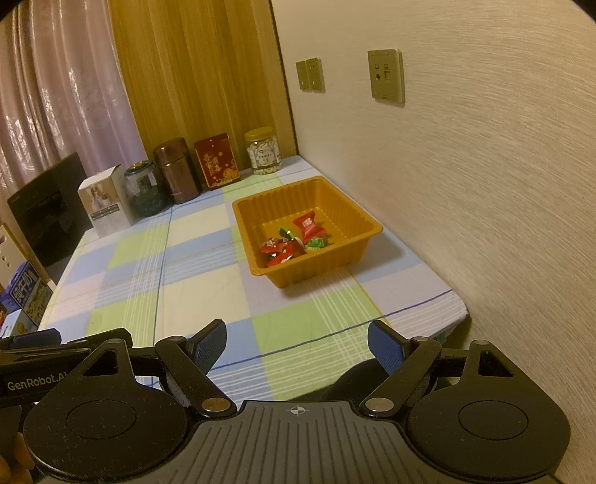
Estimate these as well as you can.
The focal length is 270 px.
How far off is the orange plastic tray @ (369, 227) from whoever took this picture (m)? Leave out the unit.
0.439

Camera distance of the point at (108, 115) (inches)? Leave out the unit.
49.6

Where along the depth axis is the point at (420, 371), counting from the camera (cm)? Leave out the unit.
7.0

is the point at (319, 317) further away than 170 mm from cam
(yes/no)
Yes.

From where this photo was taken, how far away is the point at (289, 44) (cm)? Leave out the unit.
64.0

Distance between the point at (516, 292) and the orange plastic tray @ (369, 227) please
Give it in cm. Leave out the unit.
25.2

